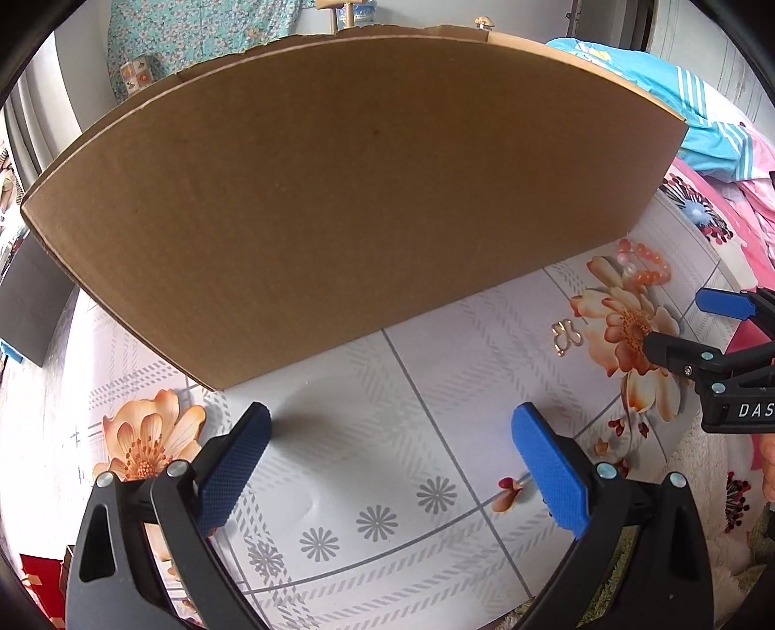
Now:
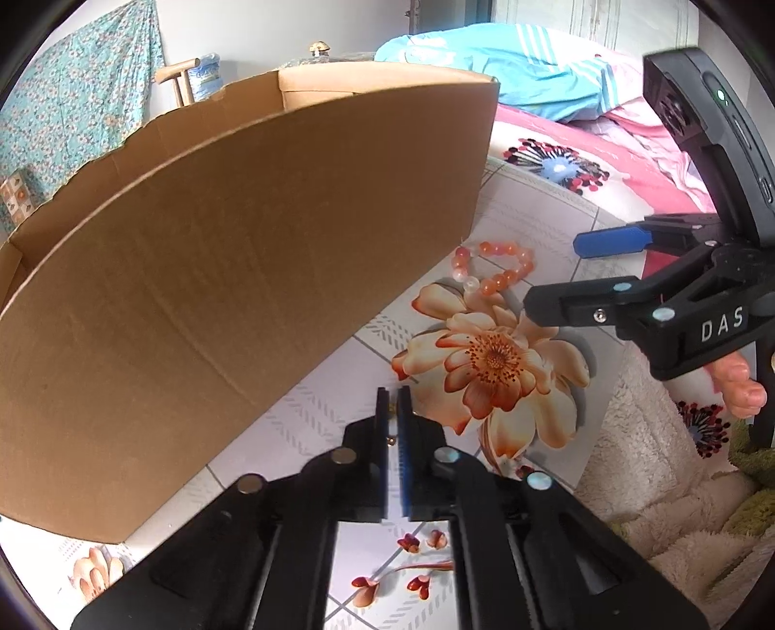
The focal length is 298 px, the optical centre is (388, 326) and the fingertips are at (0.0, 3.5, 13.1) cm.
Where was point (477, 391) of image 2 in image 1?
[624, 350]
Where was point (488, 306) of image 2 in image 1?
[637, 292]
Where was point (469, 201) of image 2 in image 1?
[637, 206]
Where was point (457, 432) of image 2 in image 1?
[608, 373]
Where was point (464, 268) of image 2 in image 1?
[626, 255]
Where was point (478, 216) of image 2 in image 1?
[635, 222]
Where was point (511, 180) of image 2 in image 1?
[661, 205]
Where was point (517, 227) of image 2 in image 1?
[661, 244]
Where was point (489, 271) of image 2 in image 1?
[641, 267]
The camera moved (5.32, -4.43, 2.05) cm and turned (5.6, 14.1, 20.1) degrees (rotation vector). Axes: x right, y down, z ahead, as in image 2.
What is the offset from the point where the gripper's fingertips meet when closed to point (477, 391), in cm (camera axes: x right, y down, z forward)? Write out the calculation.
Same point in image 1: (624, 350)
Lens distortion: too large to triangulate
Depth ~ 13.4 cm
Right of the camera ~ 4.2 cm
Down from the camera ~ 3.1 cm
From the fingertips = (right, down, depth) - fingertips = (4.2, 3.1, 13.4) - (0.0, 3.5, 13.1) = (4.2, -0.4, 0.3) cm
Between the fingers? maybe
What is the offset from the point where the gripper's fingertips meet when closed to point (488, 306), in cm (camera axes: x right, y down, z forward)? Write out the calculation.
Same point in image 1: (637, 292)
Lens distortion: too large to triangulate
Depth ~ 16.5 cm
Right of the camera ~ 5.8 cm
Down from the camera ~ -1.2 cm
From the fingertips = (right, down, depth) - fingertips = (5.8, -1.2, 16.5) - (0.0, 3.5, 13.1) = (5.8, -4.7, 3.4) cm
Between the fingers? no
